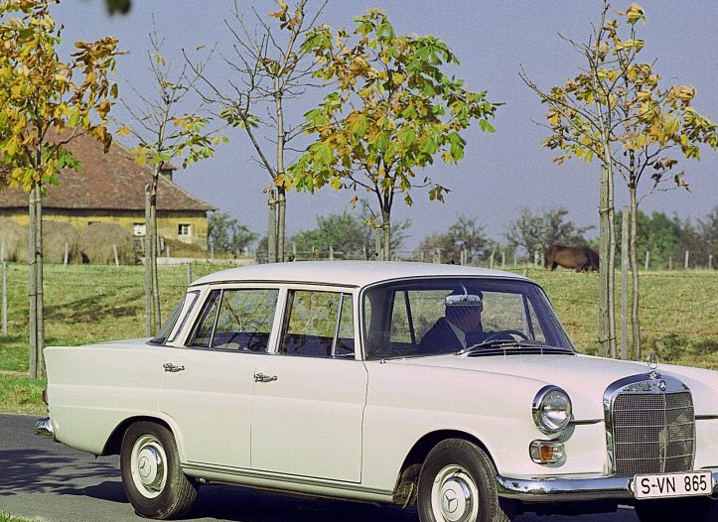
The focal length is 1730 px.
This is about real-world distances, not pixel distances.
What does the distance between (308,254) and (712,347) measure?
7302 millimetres

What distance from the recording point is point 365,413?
11608mm

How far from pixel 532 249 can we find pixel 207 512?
61.6 metres

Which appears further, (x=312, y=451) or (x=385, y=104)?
(x=385, y=104)

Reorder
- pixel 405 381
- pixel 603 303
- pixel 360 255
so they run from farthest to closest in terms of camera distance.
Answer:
pixel 360 255 → pixel 603 303 → pixel 405 381

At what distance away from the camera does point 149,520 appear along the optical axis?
42.8 feet

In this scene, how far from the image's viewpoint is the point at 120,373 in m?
13.3

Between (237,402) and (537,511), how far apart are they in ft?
8.05

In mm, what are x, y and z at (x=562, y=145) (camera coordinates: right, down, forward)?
(2992, -1698, 25402)

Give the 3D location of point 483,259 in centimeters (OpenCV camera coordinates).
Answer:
(416, -5, 5815)

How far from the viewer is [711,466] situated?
11.5 metres

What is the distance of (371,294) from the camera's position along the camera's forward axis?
12065mm

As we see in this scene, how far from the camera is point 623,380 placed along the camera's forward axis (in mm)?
11154

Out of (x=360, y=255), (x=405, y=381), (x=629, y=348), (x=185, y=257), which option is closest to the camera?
(x=405, y=381)

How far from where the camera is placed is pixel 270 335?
12.5m

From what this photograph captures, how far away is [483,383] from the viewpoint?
1105 centimetres

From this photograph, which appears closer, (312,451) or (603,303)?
(312,451)

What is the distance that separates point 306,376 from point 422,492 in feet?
4.05

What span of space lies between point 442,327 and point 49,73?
16165 mm

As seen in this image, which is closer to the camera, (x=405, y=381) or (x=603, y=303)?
(x=405, y=381)

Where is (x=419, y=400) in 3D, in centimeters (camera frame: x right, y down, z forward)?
(39, 90, 1134)

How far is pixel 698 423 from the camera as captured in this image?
11.5 m

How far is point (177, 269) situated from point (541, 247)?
664 inches
